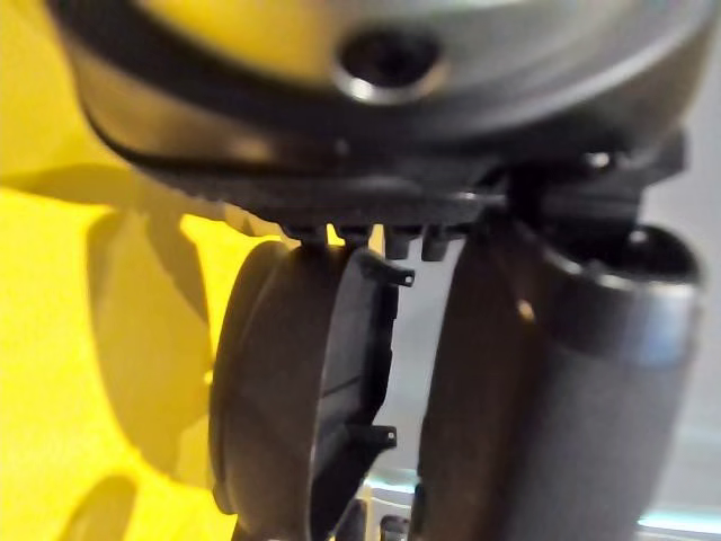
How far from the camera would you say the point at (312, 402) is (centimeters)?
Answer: 11 centimeters
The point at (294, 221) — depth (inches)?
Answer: 3 inches
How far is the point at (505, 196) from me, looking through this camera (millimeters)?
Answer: 61 millimeters
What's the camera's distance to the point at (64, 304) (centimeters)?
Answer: 7 centimeters
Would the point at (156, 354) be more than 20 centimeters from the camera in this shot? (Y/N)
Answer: N
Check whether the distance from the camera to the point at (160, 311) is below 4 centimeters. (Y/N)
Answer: N
